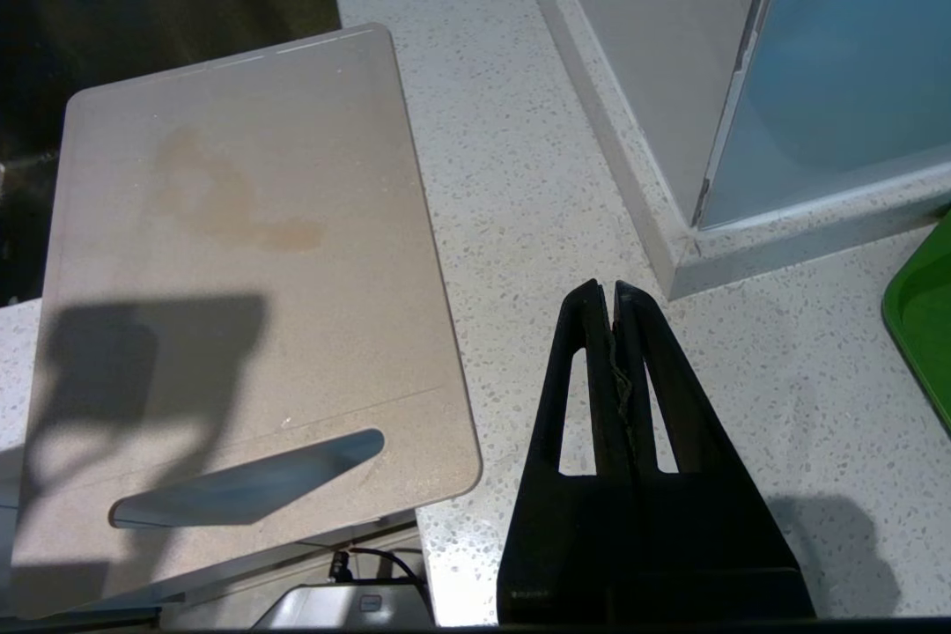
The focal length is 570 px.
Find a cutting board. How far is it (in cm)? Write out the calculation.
Pixel: (246, 263)
Edges: (35, 357), (440, 270)
Apparent span = √((440 - 35)² + (357 - 270)²) = 414 px
True span ≈ 27.3 cm
Depth = focal length · true span / apparent span = 570 · 27.3 / 414 = 37.6 cm
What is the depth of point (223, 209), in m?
0.417
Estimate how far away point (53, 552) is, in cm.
32.5
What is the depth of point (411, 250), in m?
0.395
